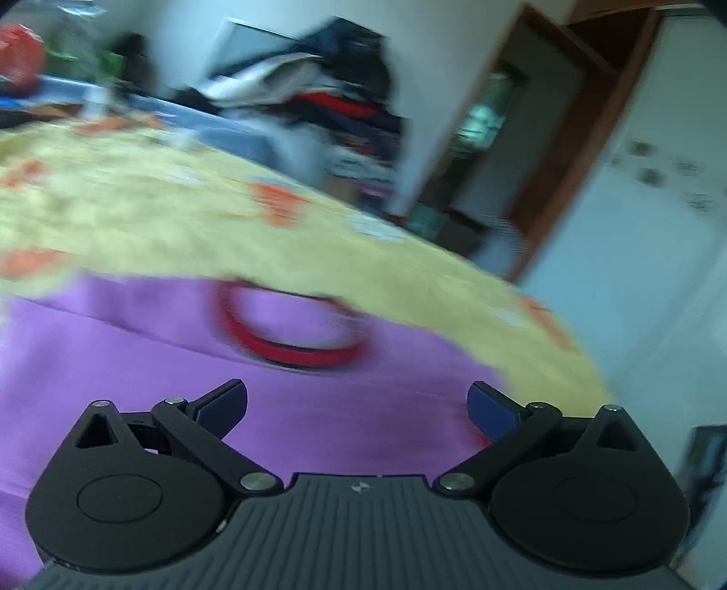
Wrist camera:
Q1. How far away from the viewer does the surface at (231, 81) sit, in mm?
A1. 1482

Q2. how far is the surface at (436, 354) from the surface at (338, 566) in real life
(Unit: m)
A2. 0.343

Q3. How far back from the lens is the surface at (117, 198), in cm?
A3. 32.7

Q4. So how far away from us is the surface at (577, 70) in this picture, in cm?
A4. 187.8

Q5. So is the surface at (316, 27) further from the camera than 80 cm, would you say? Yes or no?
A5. Yes.

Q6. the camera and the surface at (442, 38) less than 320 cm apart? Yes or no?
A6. Yes.

